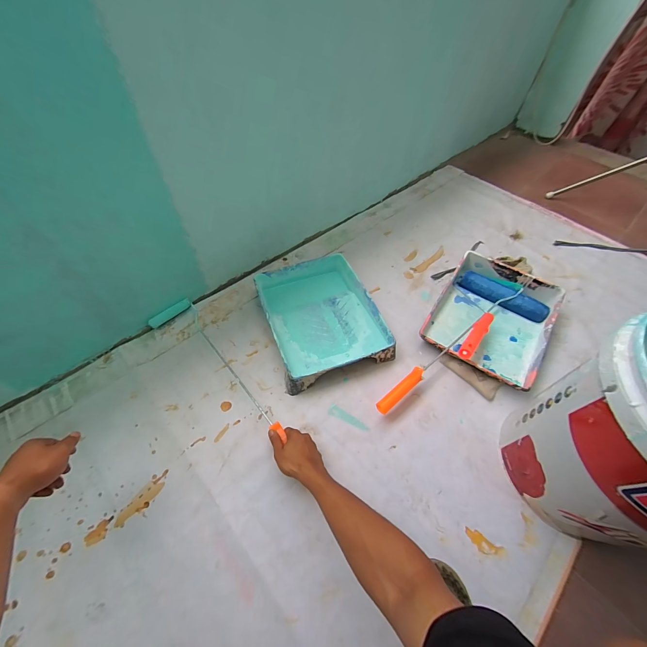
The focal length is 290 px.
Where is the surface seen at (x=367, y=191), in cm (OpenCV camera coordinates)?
(15.3, -46.0, 102.4)

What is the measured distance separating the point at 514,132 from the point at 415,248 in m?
0.946

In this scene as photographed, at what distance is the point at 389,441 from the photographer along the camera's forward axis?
63.1 cm

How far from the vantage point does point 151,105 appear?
0.497 meters

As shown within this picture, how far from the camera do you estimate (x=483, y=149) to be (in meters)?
1.310

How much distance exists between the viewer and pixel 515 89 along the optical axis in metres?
1.195

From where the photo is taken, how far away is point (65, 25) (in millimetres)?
389

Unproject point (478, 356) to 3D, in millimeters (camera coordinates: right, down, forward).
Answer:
(379, 80, 720)

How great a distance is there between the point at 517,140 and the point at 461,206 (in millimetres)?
597

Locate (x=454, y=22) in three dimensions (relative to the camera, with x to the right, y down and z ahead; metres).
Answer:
(0.365, -0.843, 0.823)

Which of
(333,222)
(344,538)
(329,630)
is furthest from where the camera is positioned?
(333,222)

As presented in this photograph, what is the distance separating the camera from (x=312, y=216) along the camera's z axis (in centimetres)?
92.8

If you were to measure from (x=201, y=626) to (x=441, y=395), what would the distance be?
0.607 metres

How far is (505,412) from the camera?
671 millimetres

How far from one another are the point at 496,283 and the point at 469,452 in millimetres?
464

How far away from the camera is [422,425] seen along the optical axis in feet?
2.141

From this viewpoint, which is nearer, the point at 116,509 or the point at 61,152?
the point at 61,152

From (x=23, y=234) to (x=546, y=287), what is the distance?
1.157 metres

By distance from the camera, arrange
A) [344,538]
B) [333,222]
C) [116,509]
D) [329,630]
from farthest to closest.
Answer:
[333,222] → [116,509] → [329,630] → [344,538]

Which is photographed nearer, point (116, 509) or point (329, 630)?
point (329, 630)

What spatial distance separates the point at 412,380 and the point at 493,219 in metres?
0.756

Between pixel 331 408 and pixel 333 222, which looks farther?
pixel 333 222

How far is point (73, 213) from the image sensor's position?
0.516 metres
